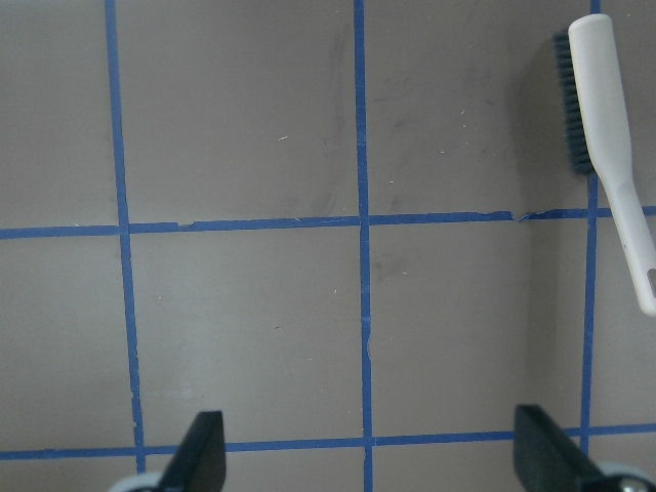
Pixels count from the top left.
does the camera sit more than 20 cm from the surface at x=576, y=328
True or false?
true
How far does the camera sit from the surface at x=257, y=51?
46.3 cm
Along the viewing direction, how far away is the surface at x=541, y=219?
48.9 cm
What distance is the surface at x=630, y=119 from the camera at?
47.9 cm
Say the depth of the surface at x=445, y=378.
50.6 cm
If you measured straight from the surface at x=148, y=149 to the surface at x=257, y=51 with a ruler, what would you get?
14.4 cm
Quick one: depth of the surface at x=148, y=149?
47.1 cm
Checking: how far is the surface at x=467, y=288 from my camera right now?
49.5 cm
